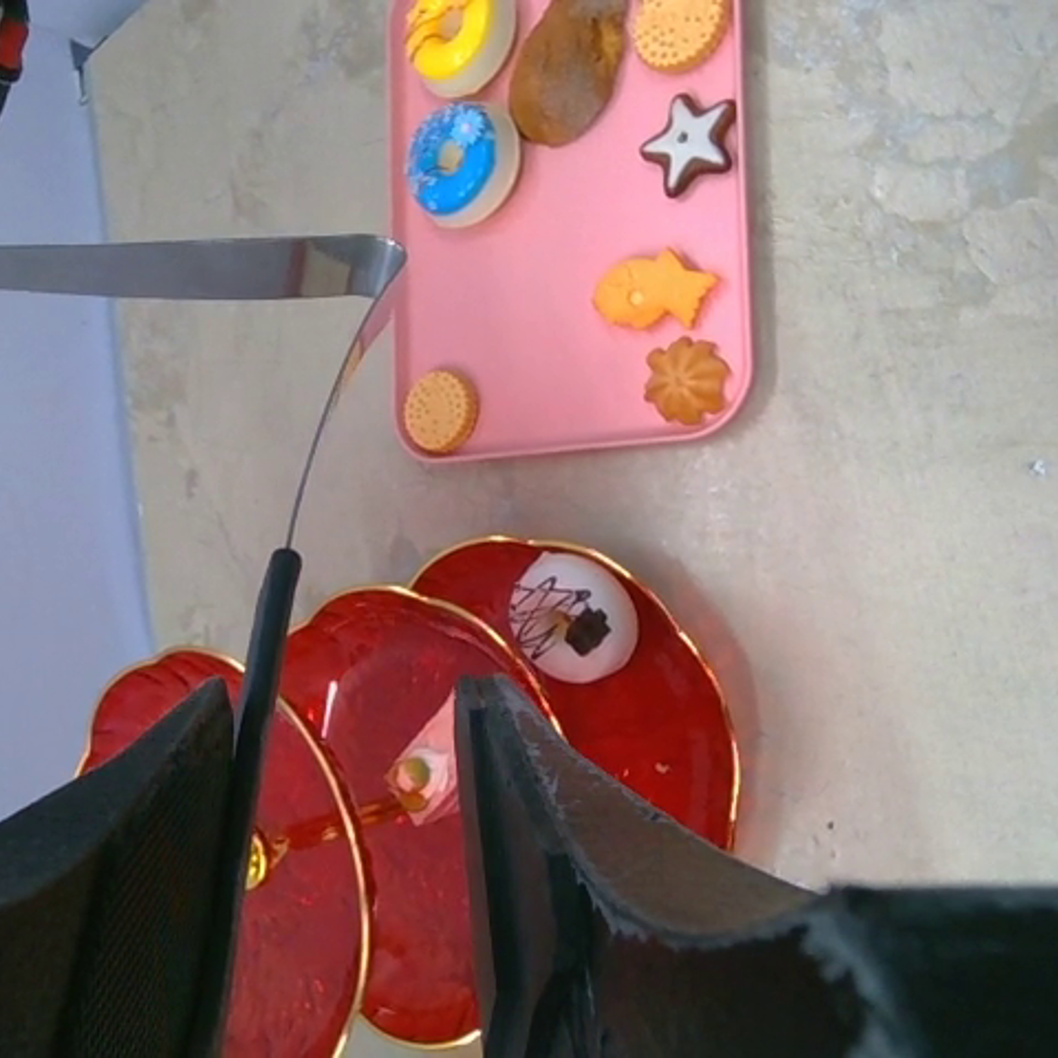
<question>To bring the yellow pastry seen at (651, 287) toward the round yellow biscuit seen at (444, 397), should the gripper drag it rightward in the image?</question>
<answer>no</answer>
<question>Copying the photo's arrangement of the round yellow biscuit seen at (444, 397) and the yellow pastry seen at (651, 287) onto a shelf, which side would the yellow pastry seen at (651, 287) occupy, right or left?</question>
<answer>right</answer>
